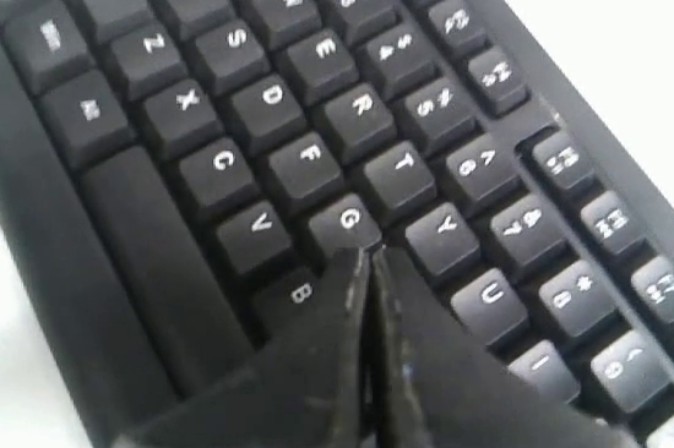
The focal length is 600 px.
The distance from the fingertips to the keyboard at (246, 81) is 7 centimetres.
